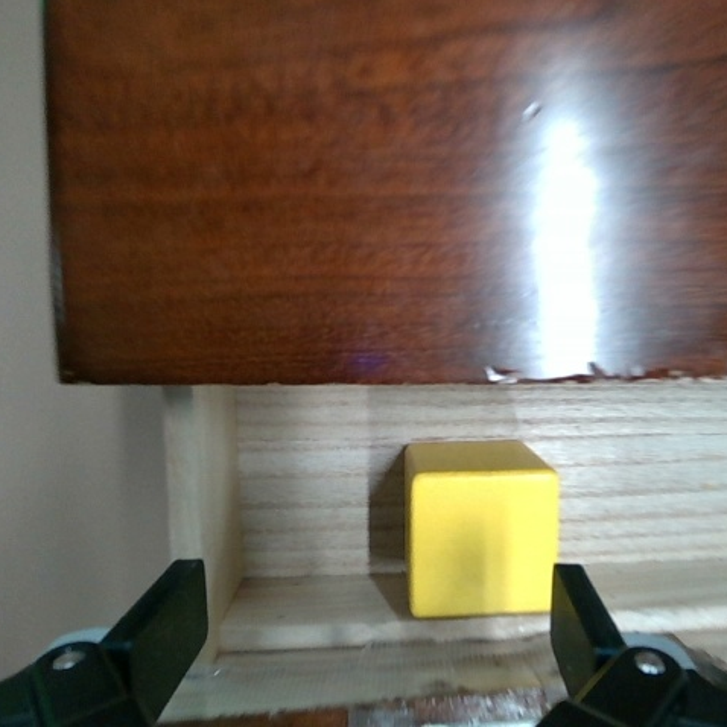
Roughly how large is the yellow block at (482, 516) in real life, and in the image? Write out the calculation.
Physical size ≈ 6.2 cm
Endpoints: (482, 441), (482, 613)
Size in pixels = 613 − 441 = 172 px
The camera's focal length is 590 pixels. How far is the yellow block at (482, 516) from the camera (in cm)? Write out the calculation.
Depth = focal length × physical size ÷ size in pixels = 590 × 6.2 ÷ 172 = 21.3 cm
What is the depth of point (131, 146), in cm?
14.2
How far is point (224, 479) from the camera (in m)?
0.212
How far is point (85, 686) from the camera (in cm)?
9.9
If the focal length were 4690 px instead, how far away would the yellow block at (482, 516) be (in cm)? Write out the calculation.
Depth = focal length × physical size ÷ size in pixels = 4690 × 6.2 ÷ 172 = 169.1 cm
